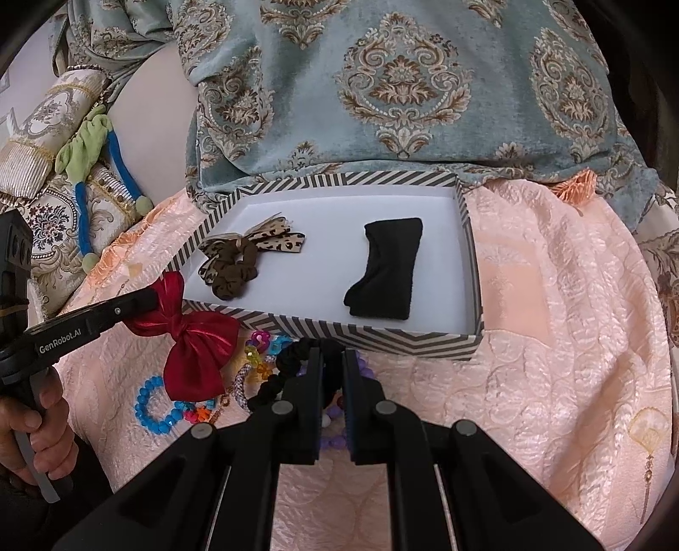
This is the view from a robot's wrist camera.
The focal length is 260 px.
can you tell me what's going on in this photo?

two black grippers, one with a hand on it, are picking up hair accessories and beaded bracelets beside a shallow box with a few items in it on a quilted cover.

Depth to the spot at (403,85), please. I need it in cm. Answer in JSON.

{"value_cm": 28.9}

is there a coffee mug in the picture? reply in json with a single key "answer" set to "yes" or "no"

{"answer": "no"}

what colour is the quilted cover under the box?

pale peachy pink

